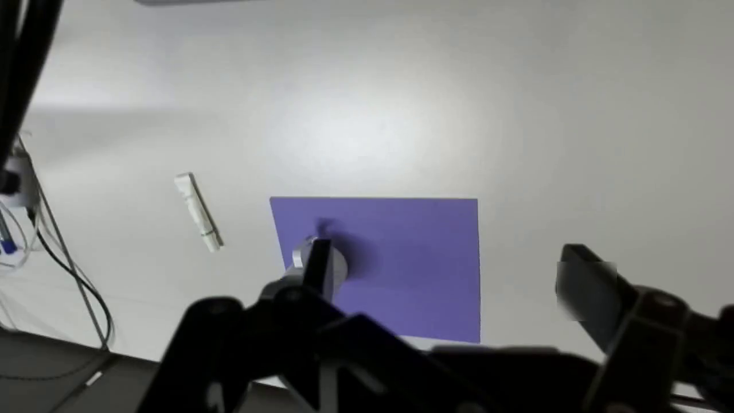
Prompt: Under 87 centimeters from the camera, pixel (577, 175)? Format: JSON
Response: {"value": true}

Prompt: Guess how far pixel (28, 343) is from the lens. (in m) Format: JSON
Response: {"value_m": 1.063}

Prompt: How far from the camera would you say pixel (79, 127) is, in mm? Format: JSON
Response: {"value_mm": 712}

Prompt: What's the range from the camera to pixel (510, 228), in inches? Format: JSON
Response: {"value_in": 23.4}

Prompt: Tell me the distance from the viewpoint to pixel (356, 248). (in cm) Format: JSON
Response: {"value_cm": 67.7}

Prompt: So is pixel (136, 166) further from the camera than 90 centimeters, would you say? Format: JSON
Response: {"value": false}

